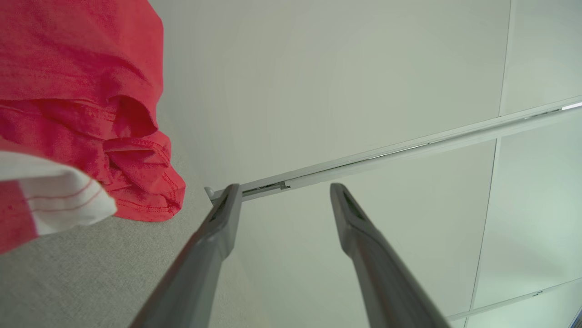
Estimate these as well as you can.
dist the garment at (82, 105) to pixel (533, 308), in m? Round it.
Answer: roughly 2.03 m
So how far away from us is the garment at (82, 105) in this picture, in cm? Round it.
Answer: The depth is 13 cm.
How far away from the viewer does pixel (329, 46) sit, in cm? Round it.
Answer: I'd estimate 61 cm.
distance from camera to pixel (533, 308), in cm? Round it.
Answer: Around 120 cm.
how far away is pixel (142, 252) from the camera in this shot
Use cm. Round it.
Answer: 21 cm.
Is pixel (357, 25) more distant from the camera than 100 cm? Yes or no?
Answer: No.
